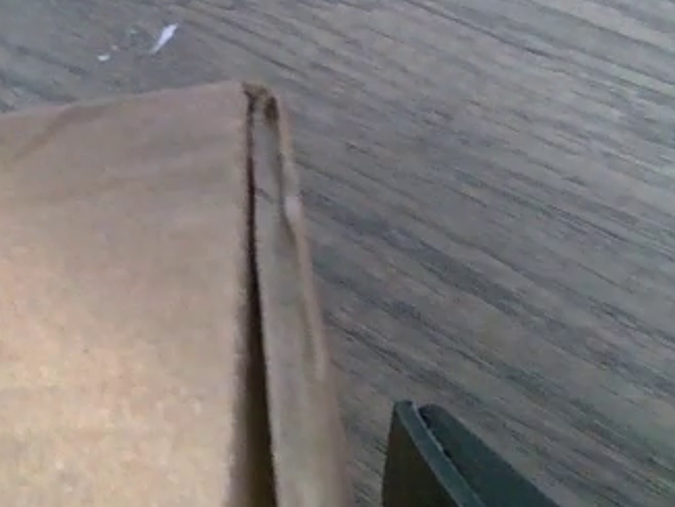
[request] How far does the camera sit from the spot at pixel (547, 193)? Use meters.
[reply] 0.180 m.
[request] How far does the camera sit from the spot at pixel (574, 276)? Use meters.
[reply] 0.170 m.
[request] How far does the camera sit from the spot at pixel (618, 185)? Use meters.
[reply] 0.180 m.
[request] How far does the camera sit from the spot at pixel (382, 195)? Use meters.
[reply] 0.182 m.
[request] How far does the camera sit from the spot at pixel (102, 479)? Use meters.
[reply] 0.056 m.
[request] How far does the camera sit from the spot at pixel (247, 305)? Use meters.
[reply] 0.065 m.
